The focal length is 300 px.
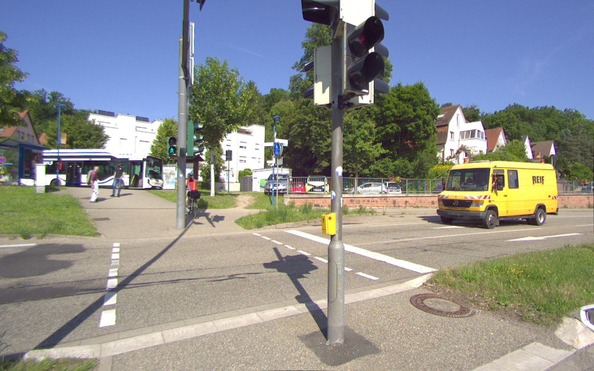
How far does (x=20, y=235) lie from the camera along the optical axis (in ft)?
24.3

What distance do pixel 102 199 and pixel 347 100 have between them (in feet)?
47.4

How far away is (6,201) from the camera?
11.2 meters

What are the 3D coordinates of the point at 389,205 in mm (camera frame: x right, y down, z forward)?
(5552, 1080, 18869)

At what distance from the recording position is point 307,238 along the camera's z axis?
8141 millimetres

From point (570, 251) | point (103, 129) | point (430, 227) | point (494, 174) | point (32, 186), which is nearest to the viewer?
point (570, 251)

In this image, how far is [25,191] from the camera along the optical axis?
14.2 meters

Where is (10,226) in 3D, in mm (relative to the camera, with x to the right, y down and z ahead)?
(-7458, 960, 7869)

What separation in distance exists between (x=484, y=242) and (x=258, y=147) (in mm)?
57089

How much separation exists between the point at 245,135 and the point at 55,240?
182 feet

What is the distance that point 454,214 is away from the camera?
46.1 feet

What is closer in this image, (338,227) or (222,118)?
(338,227)

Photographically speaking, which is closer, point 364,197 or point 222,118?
point 222,118

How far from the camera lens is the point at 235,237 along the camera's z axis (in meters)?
7.99

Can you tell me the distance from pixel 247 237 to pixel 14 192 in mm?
12898

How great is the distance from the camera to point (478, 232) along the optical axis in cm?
959

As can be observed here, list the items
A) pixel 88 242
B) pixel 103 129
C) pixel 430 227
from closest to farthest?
1. pixel 88 242
2. pixel 430 227
3. pixel 103 129

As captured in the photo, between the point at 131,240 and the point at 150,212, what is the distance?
14.0ft

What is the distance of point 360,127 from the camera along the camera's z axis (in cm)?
2081

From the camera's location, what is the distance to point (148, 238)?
7678mm

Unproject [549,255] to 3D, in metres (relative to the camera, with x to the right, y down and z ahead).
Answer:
(4.80, 1.24, 5.84)

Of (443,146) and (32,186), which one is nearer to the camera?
(32,186)

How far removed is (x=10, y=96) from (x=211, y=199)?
457 inches
